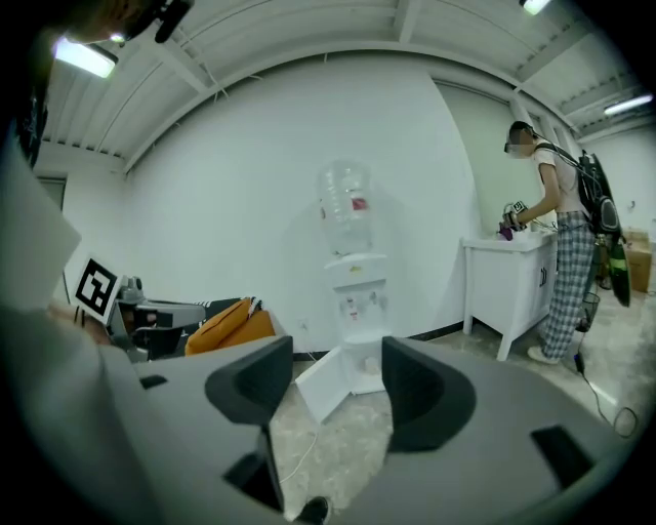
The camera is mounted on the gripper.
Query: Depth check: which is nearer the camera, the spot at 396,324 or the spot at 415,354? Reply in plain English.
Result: The nearer to the camera, of the spot at 396,324 and the spot at 415,354, is the spot at 415,354.
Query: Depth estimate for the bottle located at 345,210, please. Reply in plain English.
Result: The camera sees the bottle located at 345,210 at a depth of 0.702 m.
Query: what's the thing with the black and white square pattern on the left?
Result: It's a printed fiducial marker, like an ArUco tag.
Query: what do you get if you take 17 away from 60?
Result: 60 minus 17 is 43.
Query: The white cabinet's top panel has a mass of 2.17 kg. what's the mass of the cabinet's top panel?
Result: The top panel's mass is 2.17 kg.
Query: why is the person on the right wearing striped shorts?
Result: They're actually wearing long plaid trousers, not striped shorts.
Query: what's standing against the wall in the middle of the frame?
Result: a white water dispenser
